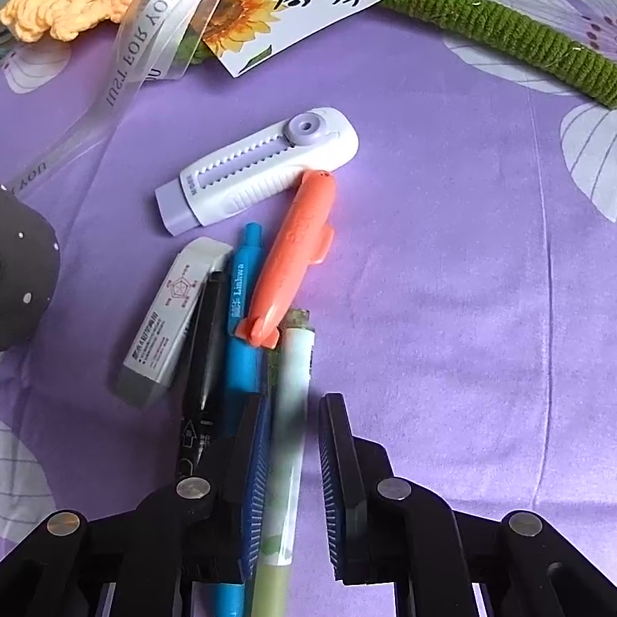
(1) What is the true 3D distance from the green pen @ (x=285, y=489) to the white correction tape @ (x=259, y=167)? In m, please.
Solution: 0.109m
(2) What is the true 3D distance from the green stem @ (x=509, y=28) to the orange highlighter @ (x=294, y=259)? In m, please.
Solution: 0.148m
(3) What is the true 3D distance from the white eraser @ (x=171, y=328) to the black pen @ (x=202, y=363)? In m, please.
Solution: 0.018m
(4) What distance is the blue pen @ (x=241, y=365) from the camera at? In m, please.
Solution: 0.132m
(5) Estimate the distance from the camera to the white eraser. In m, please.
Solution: 0.140m
